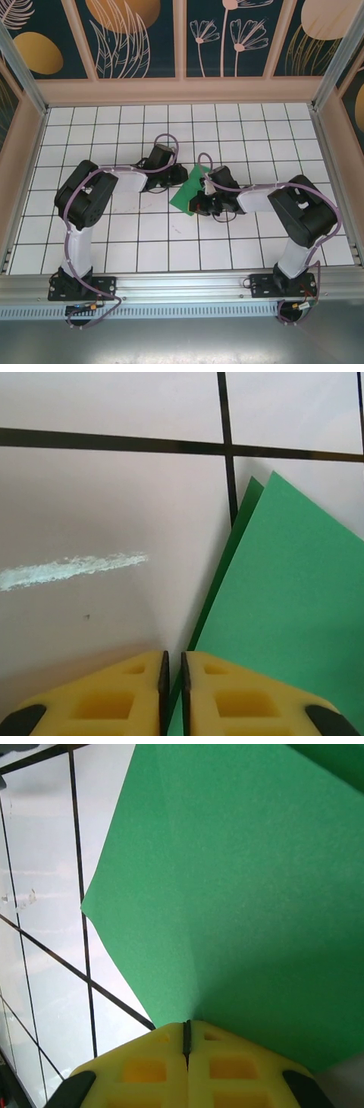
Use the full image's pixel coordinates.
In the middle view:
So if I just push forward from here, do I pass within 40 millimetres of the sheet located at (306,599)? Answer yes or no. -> no
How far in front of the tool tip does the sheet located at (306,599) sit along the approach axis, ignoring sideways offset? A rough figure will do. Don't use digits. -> forty-eight millimetres
